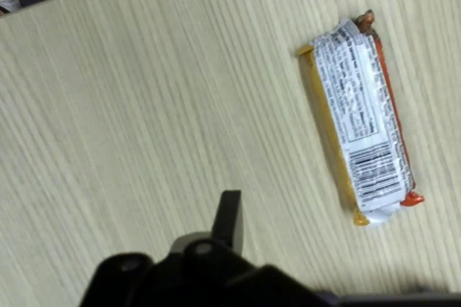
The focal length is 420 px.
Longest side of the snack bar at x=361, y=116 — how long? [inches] 4.7in
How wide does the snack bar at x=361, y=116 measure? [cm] 4.4cm
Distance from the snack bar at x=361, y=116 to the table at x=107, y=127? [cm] 15.1cm
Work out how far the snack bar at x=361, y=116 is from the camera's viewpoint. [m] 0.239m
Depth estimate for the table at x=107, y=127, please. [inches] 9.9in
